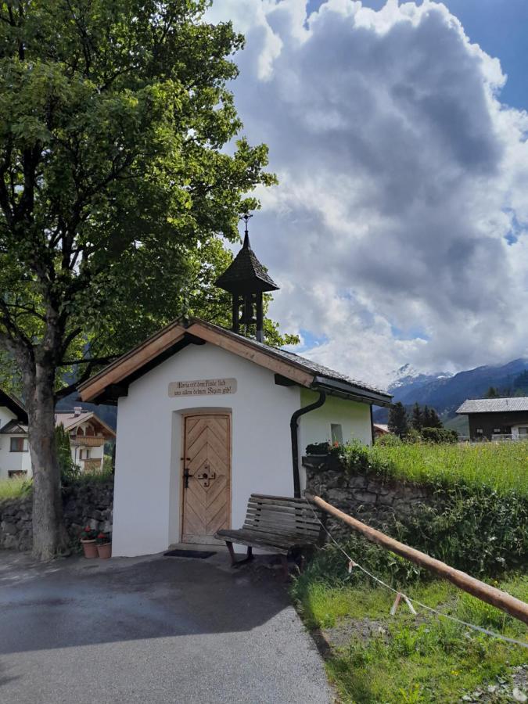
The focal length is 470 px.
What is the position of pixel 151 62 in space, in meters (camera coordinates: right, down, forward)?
(-2.64, -6.80, 11.10)

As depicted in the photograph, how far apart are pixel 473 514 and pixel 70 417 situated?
43.3 m

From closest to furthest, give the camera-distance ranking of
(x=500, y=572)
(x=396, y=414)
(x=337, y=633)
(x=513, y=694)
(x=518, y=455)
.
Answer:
1. (x=513, y=694)
2. (x=337, y=633)
3. (x=500, y=572)
4. (x=518, y=455)
5. (x=396, y=414)

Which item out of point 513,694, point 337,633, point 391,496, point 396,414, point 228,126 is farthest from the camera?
point 396,414

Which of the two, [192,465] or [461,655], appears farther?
[192,465]

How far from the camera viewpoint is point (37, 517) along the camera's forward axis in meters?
9.88

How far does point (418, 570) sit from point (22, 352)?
8.98 meters

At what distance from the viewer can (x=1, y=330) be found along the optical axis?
10.7 metres

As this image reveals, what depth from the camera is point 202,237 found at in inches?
487

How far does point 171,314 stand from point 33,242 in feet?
10.6

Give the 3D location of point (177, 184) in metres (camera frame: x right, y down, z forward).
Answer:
(-1.96, -3.77, 10.66)

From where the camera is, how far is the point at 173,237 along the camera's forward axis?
34.0ft

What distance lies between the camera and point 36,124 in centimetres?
777

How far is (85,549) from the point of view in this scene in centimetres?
946

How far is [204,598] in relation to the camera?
20.2ft

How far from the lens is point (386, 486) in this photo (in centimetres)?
721

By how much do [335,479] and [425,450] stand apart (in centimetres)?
247

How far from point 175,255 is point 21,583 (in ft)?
22.5

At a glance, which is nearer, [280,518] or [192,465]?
[280,518]

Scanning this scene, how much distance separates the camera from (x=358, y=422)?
11.9 m

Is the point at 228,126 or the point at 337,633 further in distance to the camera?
the point at 228,126

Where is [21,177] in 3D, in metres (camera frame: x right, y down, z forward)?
(-5.63, -4.06, 10.98)

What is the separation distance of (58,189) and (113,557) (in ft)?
24.2
